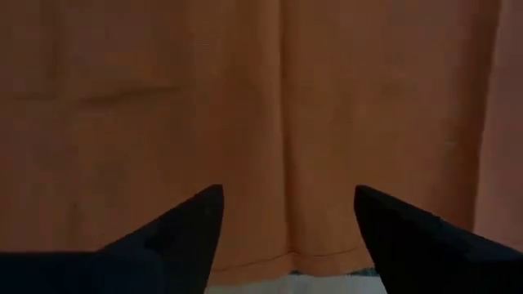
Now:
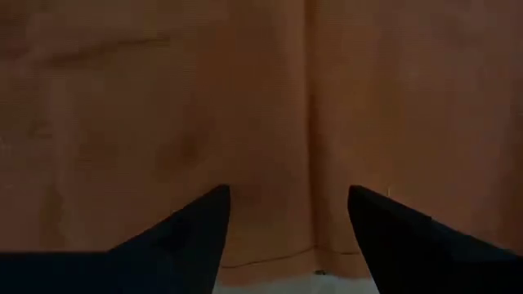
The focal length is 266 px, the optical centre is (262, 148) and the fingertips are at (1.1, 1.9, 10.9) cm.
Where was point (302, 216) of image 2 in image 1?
[279, 228]
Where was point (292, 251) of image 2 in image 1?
[272, 254]
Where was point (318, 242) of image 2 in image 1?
[293, 247]
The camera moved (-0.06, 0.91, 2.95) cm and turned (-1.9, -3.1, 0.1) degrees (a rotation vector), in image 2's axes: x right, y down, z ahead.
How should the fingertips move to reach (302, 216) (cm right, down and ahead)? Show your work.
Same point in image 1: (279, 228)
Lens distortion: small
With the camera's turn undone = (279, 228) rotated by (1.9, 3.1, -0.1) degrees = (293, 219)
Parallax in x = 293 − 302 = -9 px, too small to triangulate
Depth ≈ 12.5 cm
Right of the camera = (x − centre x) × depth ÷ focal length = (302 − 262) × 12.5 ÷ 266 = 1.9 cm
Down from the camera = (y − centre y) × depth ÷ focal length = (216 − 148) × 12.5 ÷ 266 = 3.2 cm
Offset = (right, down, depth) − fingertips = (1.9, 3.2, 12.5) − (1.1, 1.9, 10.9) = (0.8, 1.3, 1.6) cm
Between the fingers? no
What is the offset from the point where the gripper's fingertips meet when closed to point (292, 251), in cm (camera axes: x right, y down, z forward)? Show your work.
Same point in image 1: (272, 254)
Lens distortion: small
With the camera's turn undone = (272, 254) rotated by (1.9, 3.1, -0.1) degrees = (286, 244)
Parallax in y = 244 − 251 = -7 px, too small to triangulate
Depth ≈ 12.7 cm
Right of the camera = (x − centre x) × depth ÷ focal length = (292 − 262) × 12.7 ÷ 266 = 1.4 cm
Down from the camera = (y − centre y) × depth ÷ focal length = (251 − 148) × 12.7 ÷ 266 = 4.9 cm
Offset = (right, down, depth) − fingertips = (1.4, 4.9, 12.7) − (1.1, 1.9, 10.9) = (0.3, 3.0, 1.8) cm
Between the fingers? no
